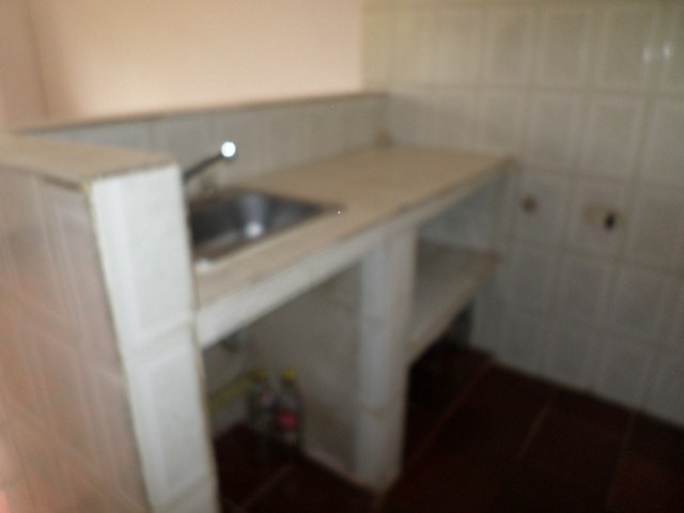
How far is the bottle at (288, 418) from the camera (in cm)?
171.8
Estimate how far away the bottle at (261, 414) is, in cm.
172.4
